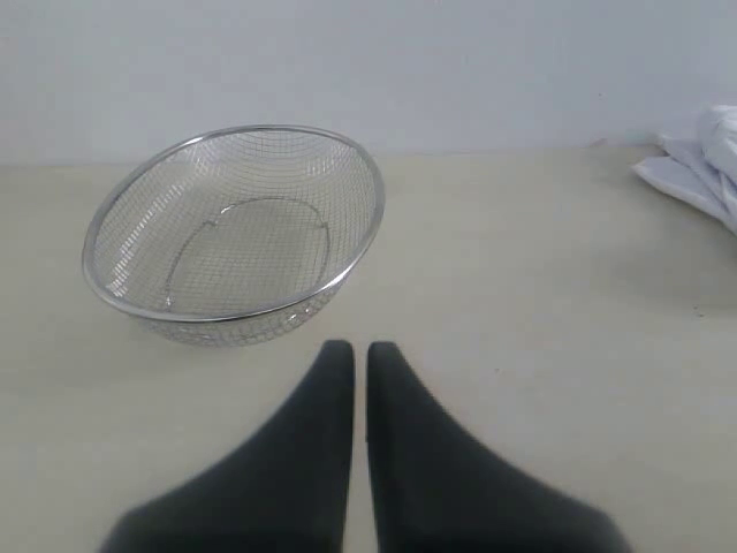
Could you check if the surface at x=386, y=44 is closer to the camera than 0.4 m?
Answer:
Nope.
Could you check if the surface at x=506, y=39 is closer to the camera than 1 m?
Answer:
Yep.
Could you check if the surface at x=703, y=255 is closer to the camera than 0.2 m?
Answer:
Nope.
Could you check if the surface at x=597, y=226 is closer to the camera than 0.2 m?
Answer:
Nope.
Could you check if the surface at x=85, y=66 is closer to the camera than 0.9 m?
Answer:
Yep.
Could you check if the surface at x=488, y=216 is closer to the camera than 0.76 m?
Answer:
Yep.
